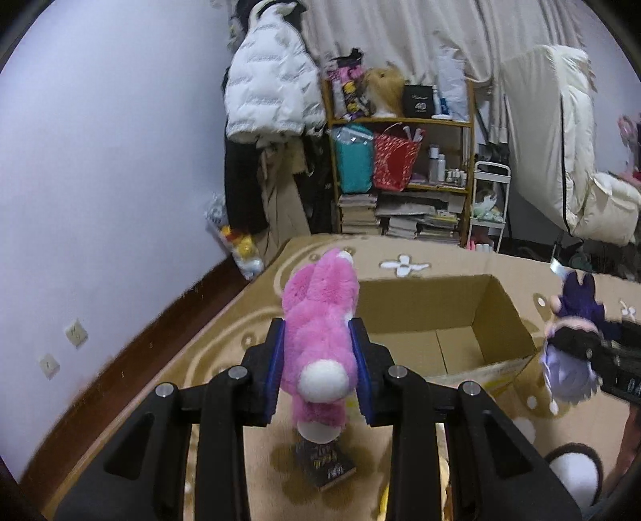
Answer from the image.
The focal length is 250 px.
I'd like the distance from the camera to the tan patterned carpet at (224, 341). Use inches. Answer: The camera is 15.9 inches from the tan patterned carpet at (224, 341).
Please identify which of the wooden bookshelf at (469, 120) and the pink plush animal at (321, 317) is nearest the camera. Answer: Closer: the pink plush animal
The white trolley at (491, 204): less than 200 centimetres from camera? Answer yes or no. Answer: yes
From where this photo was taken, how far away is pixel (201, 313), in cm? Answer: I'd estimate 121.0 centimetres.
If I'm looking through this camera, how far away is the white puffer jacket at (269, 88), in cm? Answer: The camera is 74.4 centimetres from the white puffer jacket at (269, 88).
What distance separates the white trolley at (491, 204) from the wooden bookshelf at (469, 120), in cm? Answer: Roughly 43.1 centimetres in a straight line.
